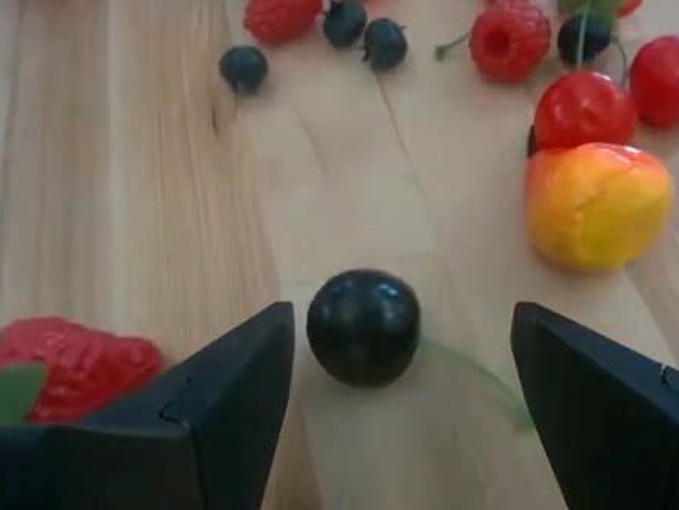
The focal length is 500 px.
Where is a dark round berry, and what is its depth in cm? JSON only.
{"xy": [242, 62], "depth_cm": 15.3}
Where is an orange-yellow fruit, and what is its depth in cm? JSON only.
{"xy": [598, 185], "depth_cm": 10.7}
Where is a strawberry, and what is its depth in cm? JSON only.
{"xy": [53, 369], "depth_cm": 9.6}
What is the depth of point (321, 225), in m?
0.137
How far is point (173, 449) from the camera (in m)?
0.051
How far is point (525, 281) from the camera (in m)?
0.126
